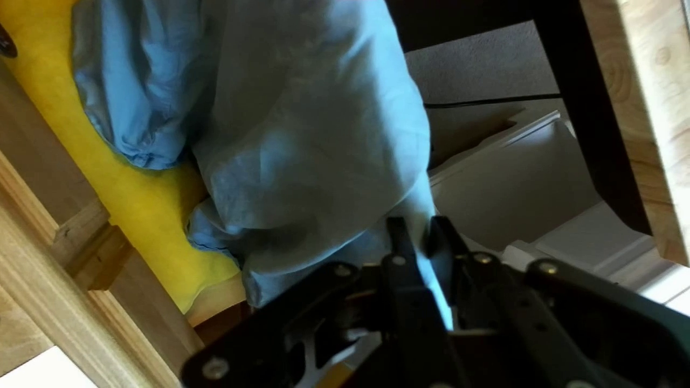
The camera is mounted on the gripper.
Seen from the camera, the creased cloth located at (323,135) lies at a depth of 18 cm.
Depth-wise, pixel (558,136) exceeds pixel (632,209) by 62 cm.
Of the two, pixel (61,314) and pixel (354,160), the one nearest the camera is pixel (354,160).
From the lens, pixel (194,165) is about 43 cm away.
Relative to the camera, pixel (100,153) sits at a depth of 38 cm.
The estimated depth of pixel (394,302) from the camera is 10 cm.
